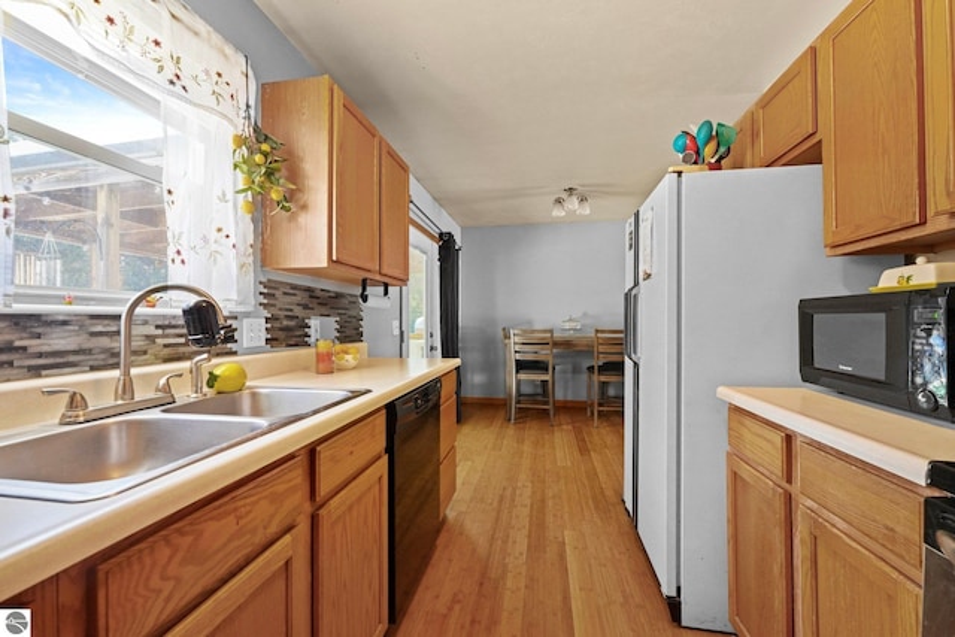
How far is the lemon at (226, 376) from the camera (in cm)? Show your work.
Opposite edges: (206, 378), (247, 378)
True size ≈ 12.1 cm
Apparent size = 247 - 206 = 41 px
Focal length ≈ 420 px
Depth = focal length · true size / apparent size = 420 · 12.1 / 41 = 124.0 cm
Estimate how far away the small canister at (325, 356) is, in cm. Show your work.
Opposite edges: (324, 339), (324, 374)
True size ≈ 14.5 cm
Apparent size = 374 - 339 = 35 px
Depth = focal length · true size / apparent size = 420 · 14.5 / 35 = 174.0 cm
